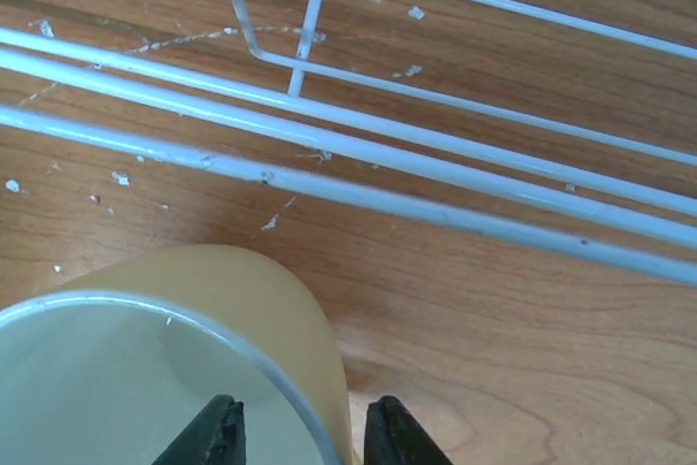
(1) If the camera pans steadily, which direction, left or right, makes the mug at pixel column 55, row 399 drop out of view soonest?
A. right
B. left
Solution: A
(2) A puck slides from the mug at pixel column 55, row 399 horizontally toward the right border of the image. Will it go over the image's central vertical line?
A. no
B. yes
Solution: B
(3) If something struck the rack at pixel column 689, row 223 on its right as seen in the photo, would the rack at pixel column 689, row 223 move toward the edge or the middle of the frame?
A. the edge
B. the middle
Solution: B
